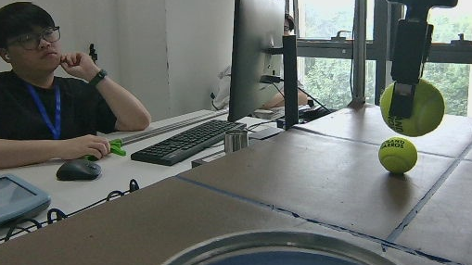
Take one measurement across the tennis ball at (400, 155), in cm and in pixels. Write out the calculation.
Physical span ≈ 6.4 cm
Opposite edges: (378, 155), (416, 155)
Span in pixels = 416 - 378 = 38 px
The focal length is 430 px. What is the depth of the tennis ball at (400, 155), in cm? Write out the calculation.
Depth = focal length · physical span / span in pixels = 430 · 6.4 / 38 = 72.4 cm
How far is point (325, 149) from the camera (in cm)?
93.6
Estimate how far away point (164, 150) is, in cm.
120.4
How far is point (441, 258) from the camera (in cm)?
50.8
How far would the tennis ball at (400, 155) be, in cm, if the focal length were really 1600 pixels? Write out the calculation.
Depth = focal length · physical span / span in pixels = 1600 · 6.4 / 38 = 269.5 cm
